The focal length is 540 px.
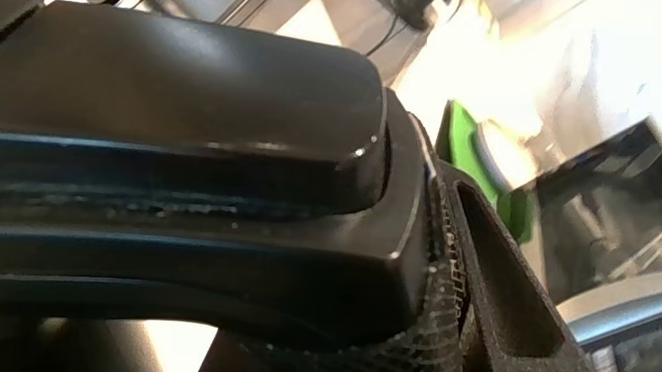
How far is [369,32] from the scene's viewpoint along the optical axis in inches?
51.16

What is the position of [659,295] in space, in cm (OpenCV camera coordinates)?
(27.7, 9.2, 44.9)

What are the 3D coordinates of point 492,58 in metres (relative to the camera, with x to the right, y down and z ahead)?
(0.397, -0.312, 1.339)

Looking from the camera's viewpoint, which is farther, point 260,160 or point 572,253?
point 572,253

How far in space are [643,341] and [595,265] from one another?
121 mm

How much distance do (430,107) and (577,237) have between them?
0.398 meters

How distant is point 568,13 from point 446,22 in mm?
267

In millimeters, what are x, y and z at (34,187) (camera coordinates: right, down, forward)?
(-27, 0, 51)

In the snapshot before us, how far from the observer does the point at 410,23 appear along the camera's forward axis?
1.208 metres

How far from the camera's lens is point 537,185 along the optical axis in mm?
758

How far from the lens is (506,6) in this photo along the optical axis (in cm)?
161.9

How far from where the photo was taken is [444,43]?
3.915 ft

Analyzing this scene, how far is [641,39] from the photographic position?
47.14 inches

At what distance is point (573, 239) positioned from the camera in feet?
1.998

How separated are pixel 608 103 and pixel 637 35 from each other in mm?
160

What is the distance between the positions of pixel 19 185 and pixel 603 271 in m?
0.575

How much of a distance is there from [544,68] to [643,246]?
2.833 ft

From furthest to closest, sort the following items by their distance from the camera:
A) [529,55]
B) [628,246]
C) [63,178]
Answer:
1. [529,55]
2. [628,246]
3. [63,178]

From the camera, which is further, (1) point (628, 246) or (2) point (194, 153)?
(1) point (628, 246)

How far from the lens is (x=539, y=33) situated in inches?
49.72

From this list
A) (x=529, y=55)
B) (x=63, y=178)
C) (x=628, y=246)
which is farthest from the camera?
(x=529, y=55)

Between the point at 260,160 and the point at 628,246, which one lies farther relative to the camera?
the point at 628,246

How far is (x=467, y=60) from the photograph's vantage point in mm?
1254
